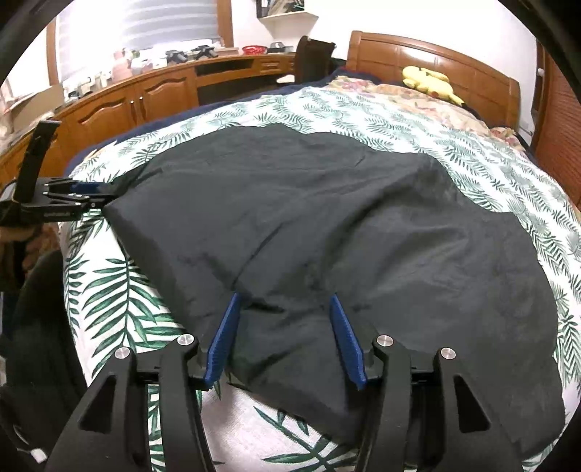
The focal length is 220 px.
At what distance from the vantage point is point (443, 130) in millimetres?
569

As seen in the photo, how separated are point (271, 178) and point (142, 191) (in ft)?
0.432

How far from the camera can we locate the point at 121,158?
41.1 cm

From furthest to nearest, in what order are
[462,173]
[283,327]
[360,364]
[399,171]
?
[462,173], [399,171], [283,327], [360,364]

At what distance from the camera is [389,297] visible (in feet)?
0.403

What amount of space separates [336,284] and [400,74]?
182.5 cm

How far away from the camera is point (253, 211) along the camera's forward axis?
156mm

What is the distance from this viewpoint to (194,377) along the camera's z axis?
0.196ft

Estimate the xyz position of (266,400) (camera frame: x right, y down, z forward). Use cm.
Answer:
(-1.0, 9.1, 10.3)

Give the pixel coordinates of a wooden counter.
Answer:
(152,90)

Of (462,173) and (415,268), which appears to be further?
(462,173)

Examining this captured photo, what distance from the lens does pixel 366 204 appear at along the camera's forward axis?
15.2 centimetres

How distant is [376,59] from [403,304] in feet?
6.325

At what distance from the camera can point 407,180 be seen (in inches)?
7.09

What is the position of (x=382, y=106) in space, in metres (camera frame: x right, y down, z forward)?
(0.404, -0.546, 0.729)

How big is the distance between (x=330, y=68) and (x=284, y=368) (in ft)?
6.008

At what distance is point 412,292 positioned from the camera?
4.83 inches

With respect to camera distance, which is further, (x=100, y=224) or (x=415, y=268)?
(x=100, y=224)
